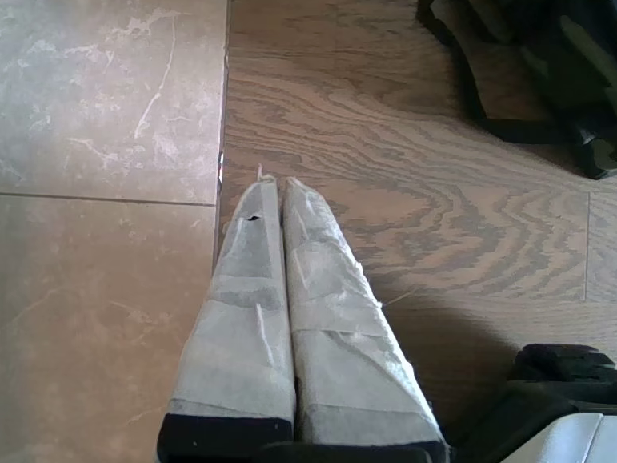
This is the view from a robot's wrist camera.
The camera depth at the camouflage bag at (x=581, y=87) is 525 millimeters.
The distance from the camera to the spot at (x=526, y=194) is 636 millimeters.
Measured from the camera, the spot at (x=123, y=440) is 570 millimeters away.
In camera coordinates, the spot at (x=526, y=66) has a depth of 625 millimeters.
The spot at (x=437, y=208) has a depth from the camera of 624 millimeters.
The range from the camera to the spot at (x=46, y=355) is 561 millimeters.
distance from the spot at (x=46, y=355) to the camouflage bag at (x=581, y=87) is roughly 630 millimeters
